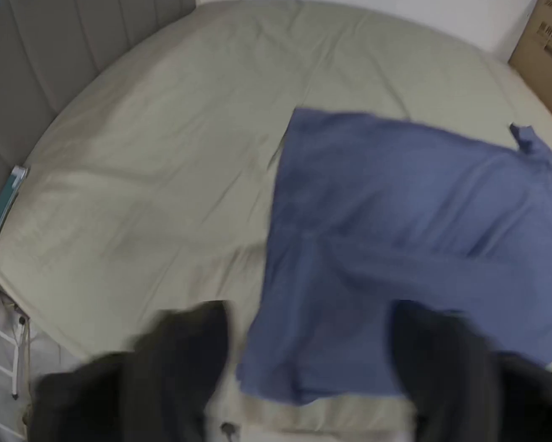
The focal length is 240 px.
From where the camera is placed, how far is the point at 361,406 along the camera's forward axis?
154mm

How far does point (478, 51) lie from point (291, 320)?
118.5 cm

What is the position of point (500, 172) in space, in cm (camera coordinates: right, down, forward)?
(34.8, -7.1, 25.4)

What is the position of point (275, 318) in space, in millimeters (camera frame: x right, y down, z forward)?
(-2, 82, 191)

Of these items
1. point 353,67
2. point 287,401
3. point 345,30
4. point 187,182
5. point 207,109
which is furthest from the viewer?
point 345,30

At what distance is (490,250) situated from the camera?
0.201m

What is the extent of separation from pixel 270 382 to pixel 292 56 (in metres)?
0.507

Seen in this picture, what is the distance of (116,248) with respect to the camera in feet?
0.743

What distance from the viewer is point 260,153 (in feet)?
0.896

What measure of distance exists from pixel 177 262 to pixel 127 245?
0.214ft

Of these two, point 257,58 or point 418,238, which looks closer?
point 418,238

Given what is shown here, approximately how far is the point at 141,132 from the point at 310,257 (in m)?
0.295

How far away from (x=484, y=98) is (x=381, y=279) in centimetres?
53.6

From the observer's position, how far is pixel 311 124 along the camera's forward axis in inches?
11.55

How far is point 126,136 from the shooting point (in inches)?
11.84

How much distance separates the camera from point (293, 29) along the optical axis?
0.475 meters

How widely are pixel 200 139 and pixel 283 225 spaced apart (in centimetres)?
16.1

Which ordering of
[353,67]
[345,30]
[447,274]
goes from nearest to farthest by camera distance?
[447,274] < [353,67] < [345,30]

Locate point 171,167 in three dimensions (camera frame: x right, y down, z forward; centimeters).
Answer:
(-12.8, -6.3, 27.0)

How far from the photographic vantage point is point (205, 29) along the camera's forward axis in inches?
19.98

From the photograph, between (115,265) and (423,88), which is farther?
(423,88)

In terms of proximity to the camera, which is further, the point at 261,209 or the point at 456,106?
the point at 456,106

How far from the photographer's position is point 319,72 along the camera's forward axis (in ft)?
1.180
